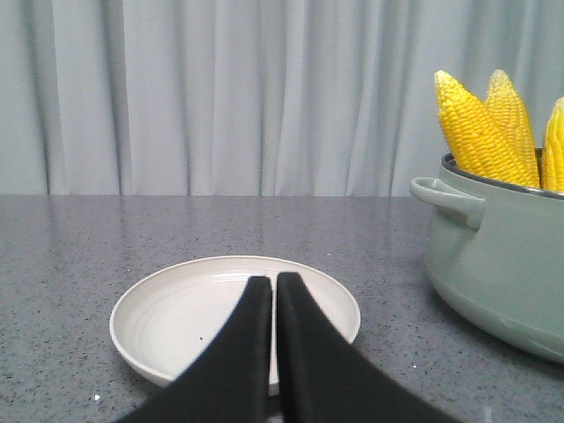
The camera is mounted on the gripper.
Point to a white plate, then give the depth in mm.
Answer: (176, 309), 378 millimetres
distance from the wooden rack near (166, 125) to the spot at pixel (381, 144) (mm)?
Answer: no wooden rack in this image
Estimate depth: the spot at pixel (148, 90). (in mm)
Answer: about 729 millimetres
